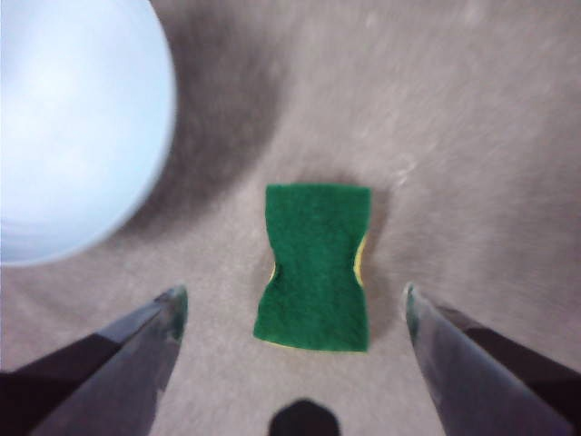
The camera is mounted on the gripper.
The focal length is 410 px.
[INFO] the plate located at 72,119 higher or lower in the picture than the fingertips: higher
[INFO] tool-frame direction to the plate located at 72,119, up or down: up
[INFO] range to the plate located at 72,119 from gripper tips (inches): 9.9
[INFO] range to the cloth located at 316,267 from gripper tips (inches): 4.4
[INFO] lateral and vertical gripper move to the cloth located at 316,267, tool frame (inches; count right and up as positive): 0.5, -1.8
